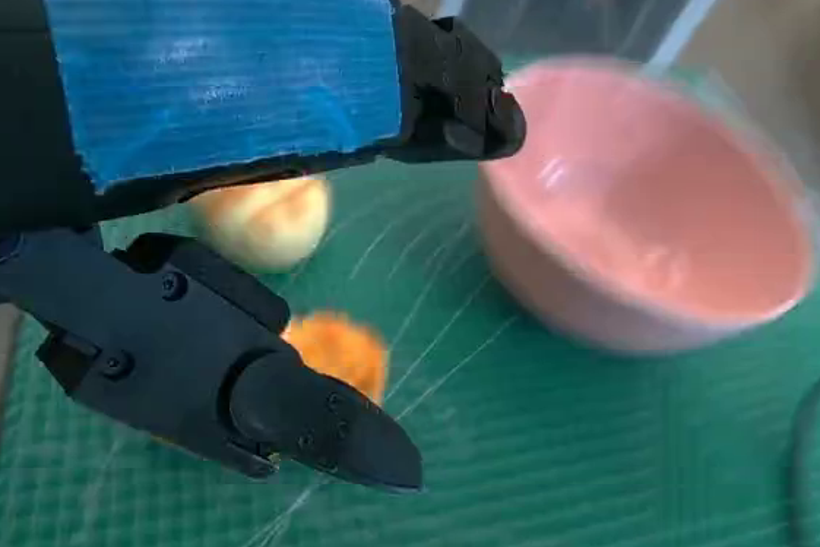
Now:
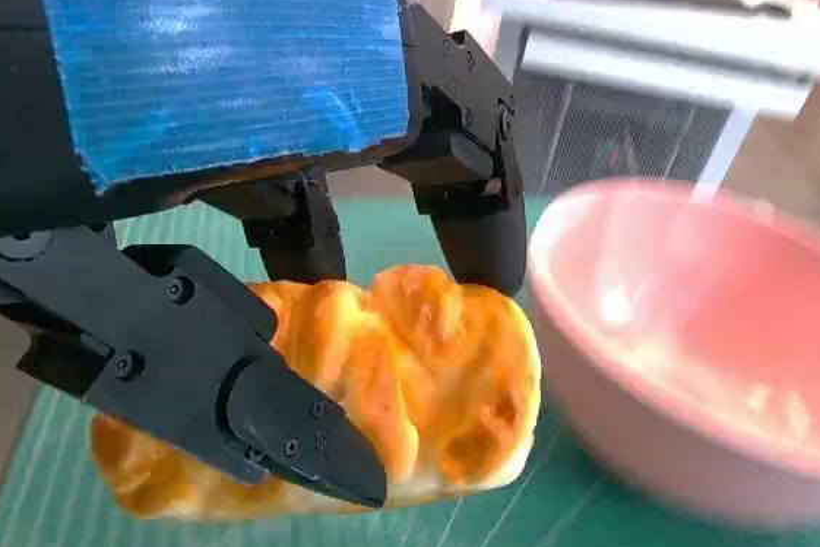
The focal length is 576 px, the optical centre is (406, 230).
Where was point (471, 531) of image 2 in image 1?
[411, 347]
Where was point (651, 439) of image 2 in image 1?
[558, 287]
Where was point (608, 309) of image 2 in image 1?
[546, 176]
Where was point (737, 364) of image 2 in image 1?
[645, 230]
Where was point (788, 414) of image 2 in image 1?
[672, 271]
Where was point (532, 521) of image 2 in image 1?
[460, 342]
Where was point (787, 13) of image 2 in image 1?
out of view
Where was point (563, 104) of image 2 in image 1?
out of view
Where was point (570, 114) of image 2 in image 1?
out of view
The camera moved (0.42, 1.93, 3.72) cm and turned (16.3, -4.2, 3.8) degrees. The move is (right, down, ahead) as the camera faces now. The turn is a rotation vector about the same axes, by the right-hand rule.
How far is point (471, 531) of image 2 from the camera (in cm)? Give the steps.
Match in image 1: (411, 347)
Lens distortion: small
Corrected for the turn = (411, 347) rotated by (-16.3, 4.2, -3.8) degrees = (471, 532)
Disparity in y = 532 − 531 = 1 px, too small to triangulate
Estimated depth ≈ 25.1 cm
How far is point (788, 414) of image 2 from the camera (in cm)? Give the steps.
Match in image 1: (672, 271)
Lens distortion: small
Corrected for the turn = (672, 271) rotated by (-16.3, 4.2, -3.8) degrees = (752, 427)
Disparity in x = 752 − 788 = -36 px
Pixels from centre = 752 − 406 = 346 px
Depth = (focal length × move right − pixels from centre × move ahead) ÷ disparity = (576 × 0.42 − 346 × 3.72) ÷ (-36) = (241.92 − 1287.12) ÷ (-36) = -1045.2 ÷ (-36) = 29.0 cm
